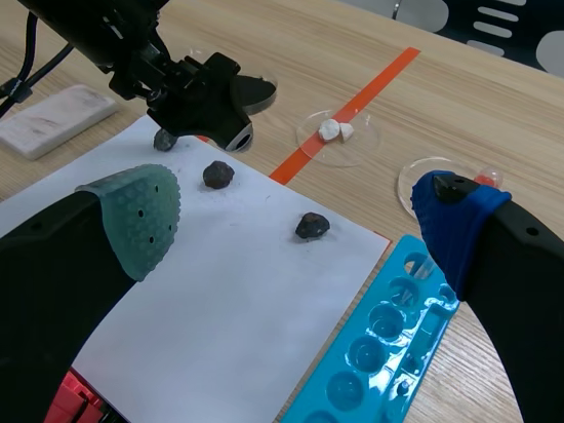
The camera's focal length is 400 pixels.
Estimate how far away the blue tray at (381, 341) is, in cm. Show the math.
Actual span ≈ 6.2 cm
Edges: (343, 326), (422, 379)
Span in the image = √((422 - 343)² + (379 - 326)²) = 95 px
Depth = focal length × actual span / span in the image = 400 × 6.2 / 95 = 26.1 cm
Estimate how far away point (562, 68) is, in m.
1.196
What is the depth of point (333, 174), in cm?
40.7
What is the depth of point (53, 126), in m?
0.400
